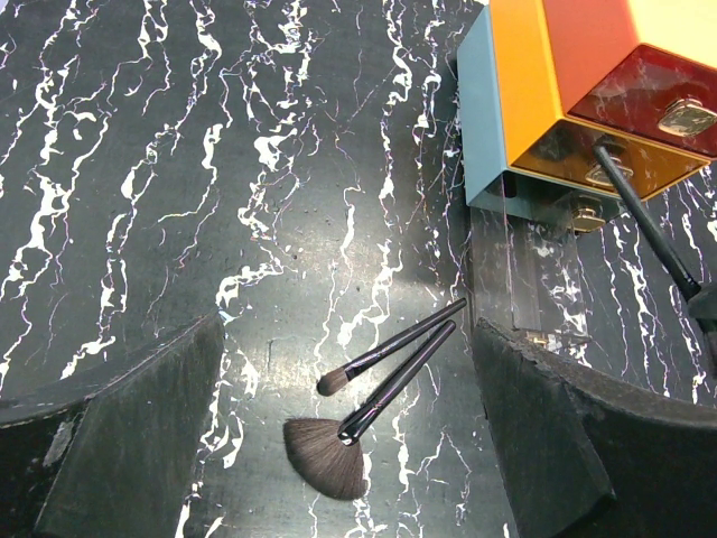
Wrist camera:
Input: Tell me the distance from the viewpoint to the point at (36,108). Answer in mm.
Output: 374 mm
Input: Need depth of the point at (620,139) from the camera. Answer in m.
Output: 0.363 m
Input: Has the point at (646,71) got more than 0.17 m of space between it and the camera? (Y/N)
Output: Y
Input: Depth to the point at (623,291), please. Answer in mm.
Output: 499 mm
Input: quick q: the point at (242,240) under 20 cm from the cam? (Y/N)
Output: N
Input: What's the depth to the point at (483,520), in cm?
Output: 35.9 cm
